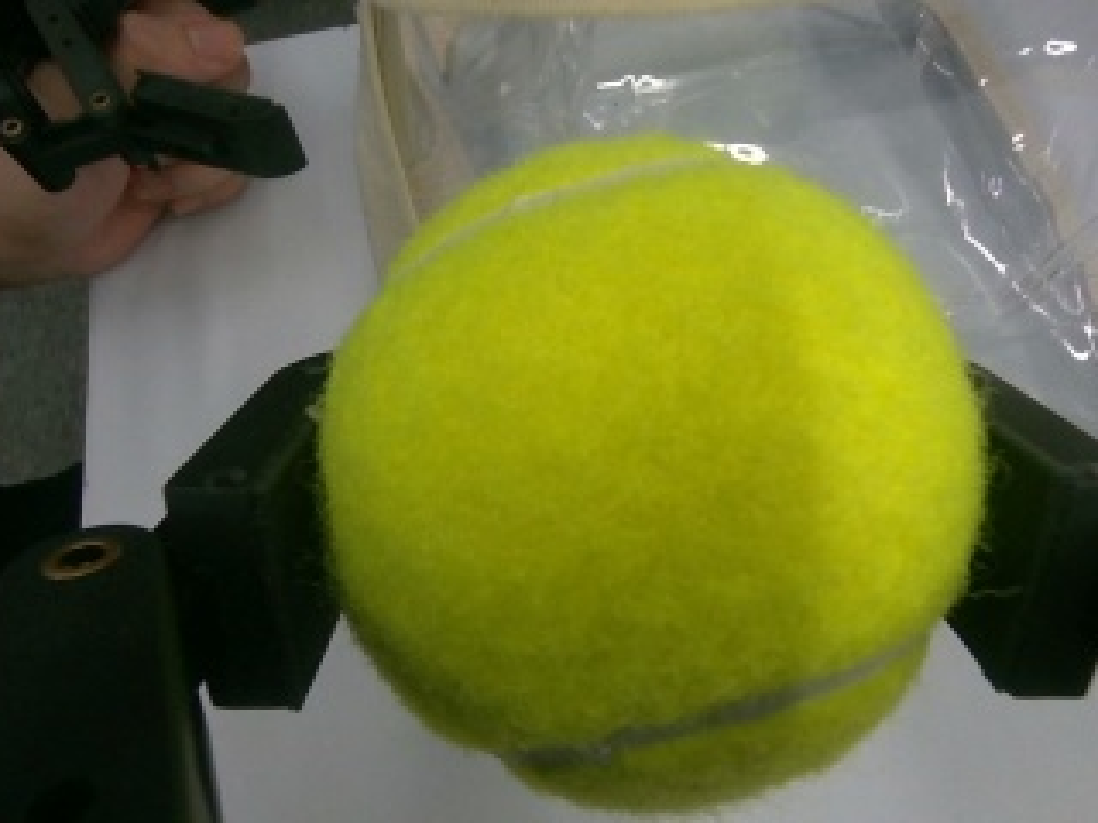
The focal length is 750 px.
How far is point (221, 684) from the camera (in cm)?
7.7
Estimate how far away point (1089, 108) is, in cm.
31.2
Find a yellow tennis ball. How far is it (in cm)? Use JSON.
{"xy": [650, 468], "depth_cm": 6.1}
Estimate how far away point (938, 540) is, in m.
0.066
